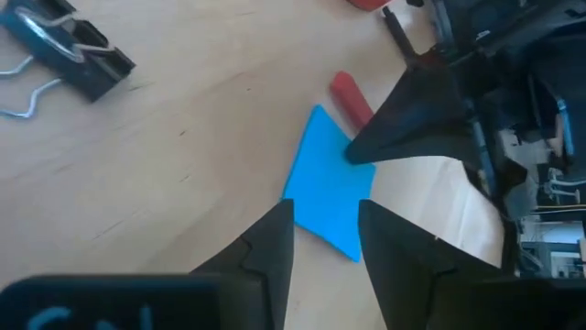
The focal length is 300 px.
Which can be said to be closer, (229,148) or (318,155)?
(229,148)

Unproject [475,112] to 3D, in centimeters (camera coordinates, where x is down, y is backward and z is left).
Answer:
(-3.0, -17.4, -10.9)

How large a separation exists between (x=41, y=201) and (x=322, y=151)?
14.2 centimetres

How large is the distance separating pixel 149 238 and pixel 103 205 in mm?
20

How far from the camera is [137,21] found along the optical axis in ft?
0.393

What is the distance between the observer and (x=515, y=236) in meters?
0.498

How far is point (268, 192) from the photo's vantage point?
0.157m

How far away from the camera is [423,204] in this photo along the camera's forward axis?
11.57 inches

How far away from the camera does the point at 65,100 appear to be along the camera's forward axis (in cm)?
9.9

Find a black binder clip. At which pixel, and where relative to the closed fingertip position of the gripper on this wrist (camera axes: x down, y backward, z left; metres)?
(68, 50), offset (-0.055, 0.015, 0.082)

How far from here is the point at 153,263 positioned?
0.367 ft

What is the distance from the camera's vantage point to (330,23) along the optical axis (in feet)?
0.717

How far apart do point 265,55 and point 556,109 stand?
0.147 m

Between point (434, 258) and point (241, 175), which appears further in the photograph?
point (241, 175)

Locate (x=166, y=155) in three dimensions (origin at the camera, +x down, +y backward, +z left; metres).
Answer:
(-0.003, -0.121, 0.051)

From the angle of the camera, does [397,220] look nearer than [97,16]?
Yes

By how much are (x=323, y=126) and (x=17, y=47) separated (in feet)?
0.490

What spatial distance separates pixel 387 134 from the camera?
192 millimetres
